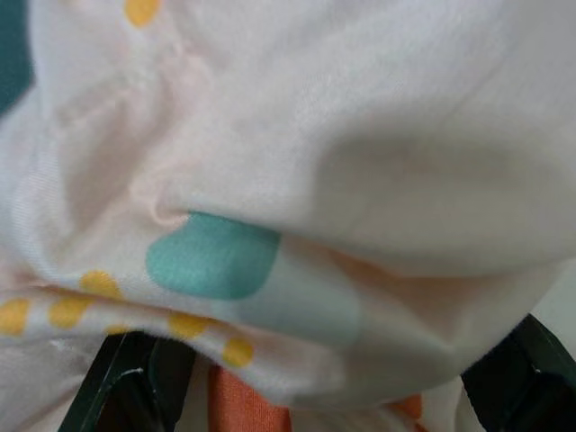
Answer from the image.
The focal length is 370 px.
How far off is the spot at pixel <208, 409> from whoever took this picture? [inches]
3.1in or so.

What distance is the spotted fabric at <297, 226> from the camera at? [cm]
Approximately 6.2cm.

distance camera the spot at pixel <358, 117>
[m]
0.060m, roughly.

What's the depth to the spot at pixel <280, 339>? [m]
The camera is 0.064m from the spot at pixel <280, 339>.

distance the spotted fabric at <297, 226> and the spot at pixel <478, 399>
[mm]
~52mm

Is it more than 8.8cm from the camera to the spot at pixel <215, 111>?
No

